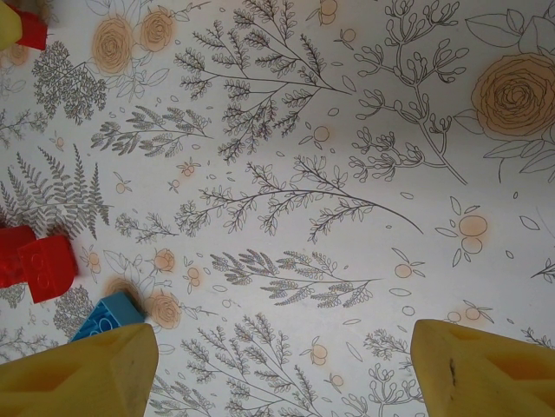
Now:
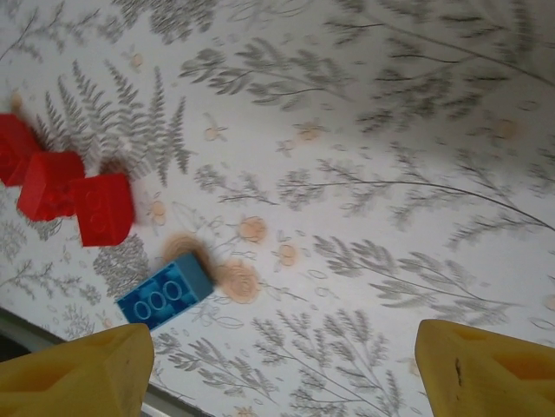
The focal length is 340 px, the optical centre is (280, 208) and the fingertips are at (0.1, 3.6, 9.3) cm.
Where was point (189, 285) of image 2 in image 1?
[117, 319]
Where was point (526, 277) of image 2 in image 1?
[374, 253]
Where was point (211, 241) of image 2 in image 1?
[137, 278]
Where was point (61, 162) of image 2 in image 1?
[11, 235]
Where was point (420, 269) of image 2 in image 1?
[294, 265]
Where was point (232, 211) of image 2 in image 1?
[147, 248]
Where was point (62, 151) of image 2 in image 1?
[16, 226]
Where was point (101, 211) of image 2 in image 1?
[44, 269]
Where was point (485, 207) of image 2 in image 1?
[326, 200]
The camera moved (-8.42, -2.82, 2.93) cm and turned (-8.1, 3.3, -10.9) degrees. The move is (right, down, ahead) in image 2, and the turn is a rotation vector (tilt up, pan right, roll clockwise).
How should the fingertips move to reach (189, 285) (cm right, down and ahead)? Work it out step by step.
In image 1: (117, 319)
Lens distortion: small
With the camera's turn undone = (117, 319) rotated by (8.1, -3.3, 10.9) degrees = (84, 236)
Shift in x = 84 - 189 = -105 px
Pixels from centre = 84 - 280 = -196 px
Depth = (focal length * move right - pixels from centre * move ahead) / shift = (340 * (-8.42) - (-196) * 2.93) / (-105) = (-2862.8 - (-574.28)) / (-105) = -2288.52 / (-105) = 21.8 cm
Right of the camera = (x - centre x) * depth / focal length = (189 - 280) * 21.8 / 340 = -5.8 cm
Down from the camera = (y - centre y) * depth / focal length = (285 - 208) * 21.8 / 340 = 4.9 cm
From the fingertips = (right, down, depth) - fingertips = (-5.8, 4.9, 21.8) - (0.1, 3.6, 9.3) = (-5.9, 1.3, 12.5) cm
Between the fingers? no
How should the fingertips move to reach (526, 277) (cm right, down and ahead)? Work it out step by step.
In image 1: (374, 253)
Lens distortion: small
With the camera's turn undone = (374, 253) rotated by (8.1, -3.3, 10.9) degrees = (347, 219)
Shift in x = 347 - 526 = -179 px
Pixels from centre = 347 - 280 = 67 px
Depth = (focal length * move right - pixels from centre * move ahead) / shift = (340 * (-8.42) - 67 * 2.93) / (-179) = (-2862.8 - 196.31) / (-179) = -3059.11 / (-179) = 17.1 cm
Right of the camera ~ 12.6 cm
Down from the camera ~ 3.5 cm
From the fingertips = (right, down, depth) - fingertips = (12.6, 3.5, 17.1) - (0.1, 3.6, 9.3) = (12.5, -0.1, 7.8) cm
Between the fingers? no
